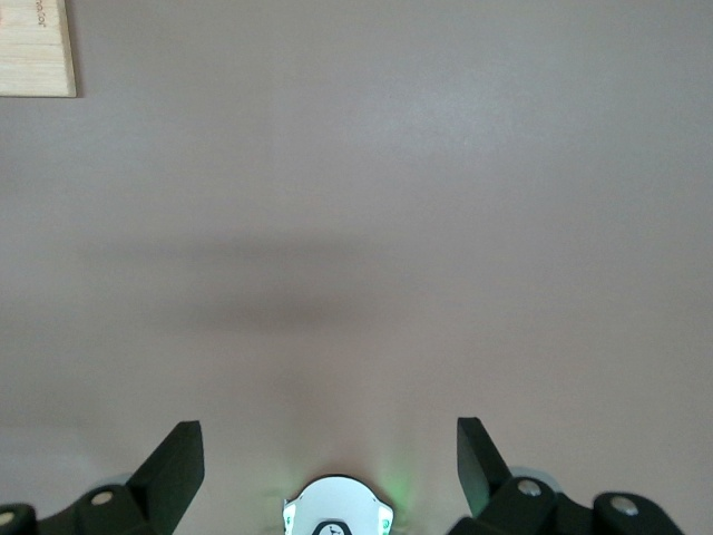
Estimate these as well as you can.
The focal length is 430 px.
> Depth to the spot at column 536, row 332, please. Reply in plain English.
The camera is separated from the spot at column 536, row 332 by 66 centimeters.
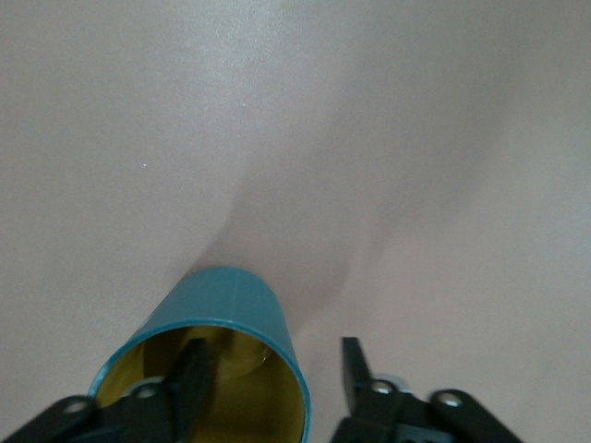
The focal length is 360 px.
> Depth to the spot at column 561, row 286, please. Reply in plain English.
The camera is separated from the spot at column 561, row 286 by 25 centimeters.
